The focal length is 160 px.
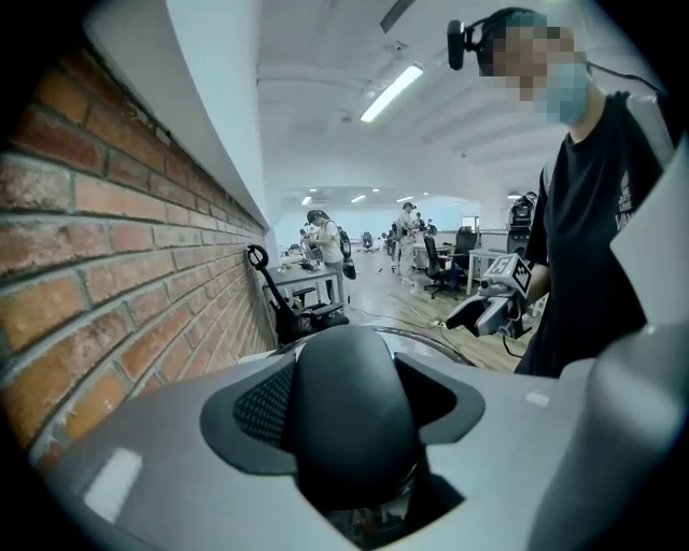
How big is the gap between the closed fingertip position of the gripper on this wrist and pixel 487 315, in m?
0.264

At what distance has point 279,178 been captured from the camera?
2434 mm

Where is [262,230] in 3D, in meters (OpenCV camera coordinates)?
(-1.248, -0.708, 2.317)

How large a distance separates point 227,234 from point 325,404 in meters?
0.903

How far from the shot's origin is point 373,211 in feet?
16.728

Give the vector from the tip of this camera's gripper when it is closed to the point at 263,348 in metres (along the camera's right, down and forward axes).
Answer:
(-0.526, 0.413, 0.837)

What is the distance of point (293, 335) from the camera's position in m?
1.136

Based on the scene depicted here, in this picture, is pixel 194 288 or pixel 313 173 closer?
pixel 194 288

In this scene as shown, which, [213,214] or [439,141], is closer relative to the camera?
[213,214]

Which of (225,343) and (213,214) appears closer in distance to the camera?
(225,343)

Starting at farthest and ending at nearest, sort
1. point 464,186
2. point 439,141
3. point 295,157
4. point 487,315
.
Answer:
1. point 464,186
2. point 439,141
3. point 295,157
4. point 487,315

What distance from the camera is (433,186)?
3163 millimetres

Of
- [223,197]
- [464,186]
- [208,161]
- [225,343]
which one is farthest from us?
[464,186]

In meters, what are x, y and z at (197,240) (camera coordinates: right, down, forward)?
(-0.450, -0.112, 0.399)

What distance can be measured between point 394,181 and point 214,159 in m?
3.388

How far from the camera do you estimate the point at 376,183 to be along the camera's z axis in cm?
289.8

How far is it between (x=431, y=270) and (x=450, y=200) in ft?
9.284

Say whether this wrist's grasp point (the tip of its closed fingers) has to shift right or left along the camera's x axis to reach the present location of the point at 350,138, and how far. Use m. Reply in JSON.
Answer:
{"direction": "right", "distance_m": 0.129}

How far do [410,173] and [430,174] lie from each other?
51.5 cm

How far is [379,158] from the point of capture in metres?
2.713

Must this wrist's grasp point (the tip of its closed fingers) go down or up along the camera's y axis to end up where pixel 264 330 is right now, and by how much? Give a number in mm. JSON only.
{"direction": "down", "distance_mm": 359}

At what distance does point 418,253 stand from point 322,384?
385.8 centimetres

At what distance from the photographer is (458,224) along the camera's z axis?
3824mm

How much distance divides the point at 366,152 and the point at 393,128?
0.800 metres

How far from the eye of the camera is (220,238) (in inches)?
23.63

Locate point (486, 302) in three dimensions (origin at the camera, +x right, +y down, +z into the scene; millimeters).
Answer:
(302, 56, 277)

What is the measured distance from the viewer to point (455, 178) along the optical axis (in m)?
3.072
